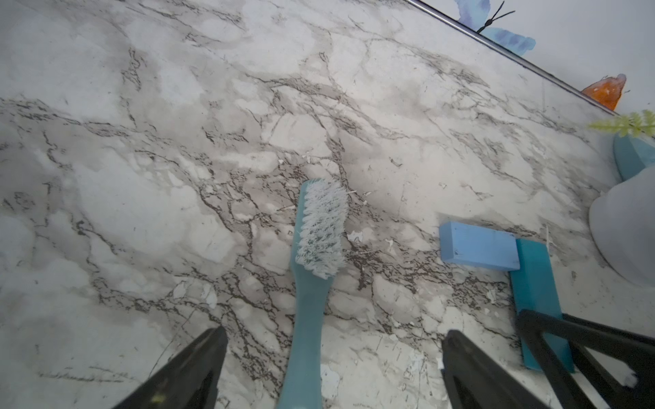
> Is it the spot at pixel [310, 129] or the pale-teal brush at pixel [319, 230] that's closer to the camera?
1: the pale-teal brush at pixel [319, 230] 2: the spot at pixel [310, 129]
1: the pale-teal brush at pixel [319, 230]
> Camera distance of the spot at pixel [245, 29]?
1: 9.0in 2: 4.6in 3: 3.2in 4: 6.4in
1: 9.0in
> Depth of the spot at pixel [321, 102] from the viewer?
1: 15.1in 2: 2.8in 3: 8.6in 4: 4.9in
3: 8.6in
> Tell me the distance from the viewpoint to the spot at pixel [325, 317].
1: 10.8in 2: 6.2in
2: 6.2in
> How far is the spot at pixel [251, 292] from where the picture was taken?
1: 6.0in 2: 3.1in
1: 6.0in
> Figure out whether the spot at pixel [83, 224] or the spot at pixel [155, 40] is nearer the camera.
1: the spot at pixel [83, 224] 2: the spot at pixel [155, 40]
1: the spot at pixel [83, 224]
